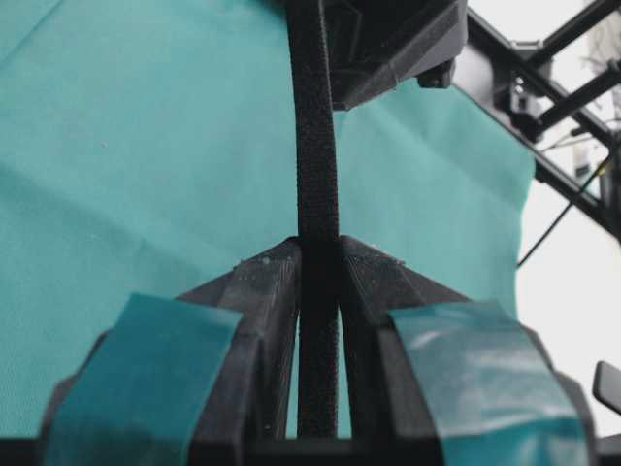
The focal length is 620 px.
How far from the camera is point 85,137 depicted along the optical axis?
41.9 cm

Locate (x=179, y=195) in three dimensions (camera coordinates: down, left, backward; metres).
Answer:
(-0.024, 0.086, -0.441)

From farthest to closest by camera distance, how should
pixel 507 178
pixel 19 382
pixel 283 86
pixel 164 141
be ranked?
pixel 507 178 → pixel 283 86 → pixel 164 141 → pixel 19 382

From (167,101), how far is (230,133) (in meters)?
0.055

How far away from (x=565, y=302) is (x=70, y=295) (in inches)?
20.42

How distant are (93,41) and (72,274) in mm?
191

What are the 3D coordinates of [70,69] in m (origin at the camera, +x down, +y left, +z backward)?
(-0.113, 0.163, -0.437)

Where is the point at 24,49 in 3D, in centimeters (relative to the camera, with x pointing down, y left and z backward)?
(-12.3, 19.0, -42.3)

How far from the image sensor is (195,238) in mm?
431

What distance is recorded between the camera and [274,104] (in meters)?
0.541

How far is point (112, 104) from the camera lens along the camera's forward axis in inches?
17.47

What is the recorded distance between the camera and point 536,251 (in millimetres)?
674

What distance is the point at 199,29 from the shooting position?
53.0 cm

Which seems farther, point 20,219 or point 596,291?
point 596,291

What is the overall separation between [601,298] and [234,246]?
1.573 feet

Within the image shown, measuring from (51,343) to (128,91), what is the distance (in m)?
0.201

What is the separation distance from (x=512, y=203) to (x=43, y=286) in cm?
51.1

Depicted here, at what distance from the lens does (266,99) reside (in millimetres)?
537

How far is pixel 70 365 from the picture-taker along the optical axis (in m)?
0.345

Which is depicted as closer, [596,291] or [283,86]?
[283,86]

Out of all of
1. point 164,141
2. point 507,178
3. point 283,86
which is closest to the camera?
point 164,141

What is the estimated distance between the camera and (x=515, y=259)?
0.643 metres

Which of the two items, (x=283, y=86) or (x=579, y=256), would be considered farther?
(x=579, y=256)
